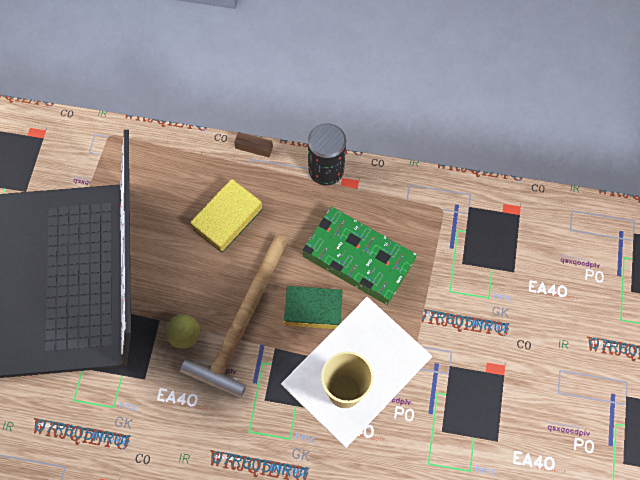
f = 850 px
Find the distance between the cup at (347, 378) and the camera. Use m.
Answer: Roughly 1.15 meters.
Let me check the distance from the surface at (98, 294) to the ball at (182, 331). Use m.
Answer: Roughly 0.18 meters.
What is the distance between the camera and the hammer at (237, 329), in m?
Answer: Roughly 1.43 meters.
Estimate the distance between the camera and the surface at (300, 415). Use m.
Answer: Roughly 1.40 meters.
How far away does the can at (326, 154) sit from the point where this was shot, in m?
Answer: Roughly 1.44 meters.
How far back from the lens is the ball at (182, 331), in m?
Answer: Roughly 1.39 meters.
